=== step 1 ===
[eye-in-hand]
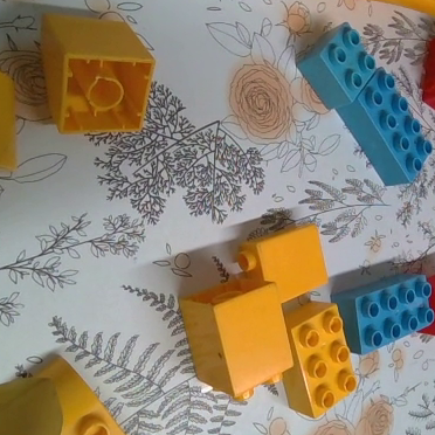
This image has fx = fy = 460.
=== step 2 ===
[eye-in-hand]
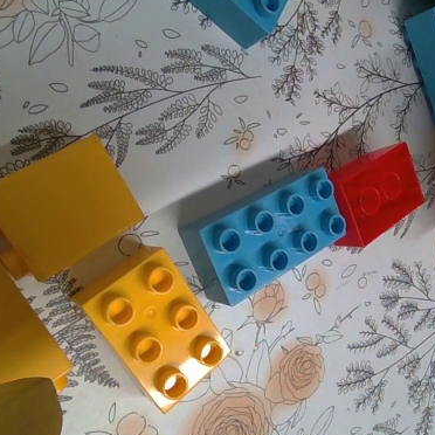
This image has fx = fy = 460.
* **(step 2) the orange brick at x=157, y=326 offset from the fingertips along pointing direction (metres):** 0.05
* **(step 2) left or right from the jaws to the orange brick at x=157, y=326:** left
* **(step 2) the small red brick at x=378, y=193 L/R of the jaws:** right
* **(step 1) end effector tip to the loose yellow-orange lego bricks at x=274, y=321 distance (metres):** 0.10
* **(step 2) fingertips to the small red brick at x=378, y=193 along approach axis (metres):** 0.12
